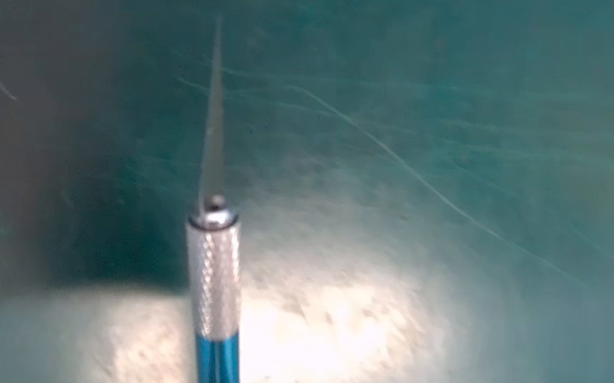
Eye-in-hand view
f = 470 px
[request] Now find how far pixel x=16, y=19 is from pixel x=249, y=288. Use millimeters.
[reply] ~81 mm
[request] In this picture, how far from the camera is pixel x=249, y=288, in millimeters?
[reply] Approximately 122 mm.
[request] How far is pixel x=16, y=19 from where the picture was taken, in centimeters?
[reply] About 8.6 cm from the camera.
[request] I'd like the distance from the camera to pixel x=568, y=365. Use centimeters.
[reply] It's 16.3 cm away.
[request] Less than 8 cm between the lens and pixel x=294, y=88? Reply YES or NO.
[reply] NO.
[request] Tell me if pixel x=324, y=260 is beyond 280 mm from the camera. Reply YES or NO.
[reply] NO.
